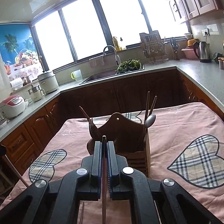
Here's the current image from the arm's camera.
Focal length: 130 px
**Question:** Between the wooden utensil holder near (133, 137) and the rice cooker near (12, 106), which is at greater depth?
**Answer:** The rice cooker sits farther back.

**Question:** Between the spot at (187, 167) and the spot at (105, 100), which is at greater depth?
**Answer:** The spot at (105, 100) sits farther back.

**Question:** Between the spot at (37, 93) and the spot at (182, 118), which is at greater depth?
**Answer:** The spot at (37, 93) sits farther back.

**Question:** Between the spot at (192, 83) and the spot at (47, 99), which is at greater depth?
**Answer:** The spot at (47, 99) sits farther back.

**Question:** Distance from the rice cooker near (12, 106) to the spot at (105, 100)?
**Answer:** Approximately 41.5 inches.

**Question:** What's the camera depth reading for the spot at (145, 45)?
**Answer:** About 59.1 inches.

